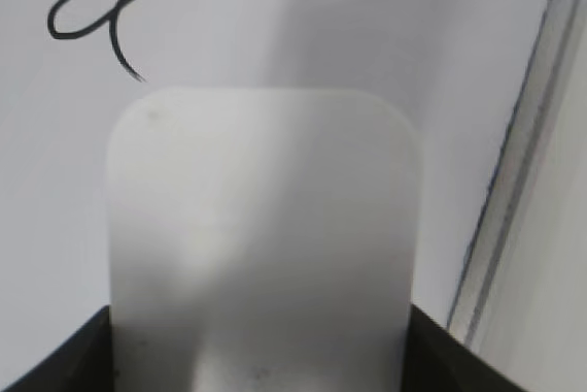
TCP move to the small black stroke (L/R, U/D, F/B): 0.07 m to the left, 0.06 m up and 0.19 m forward.
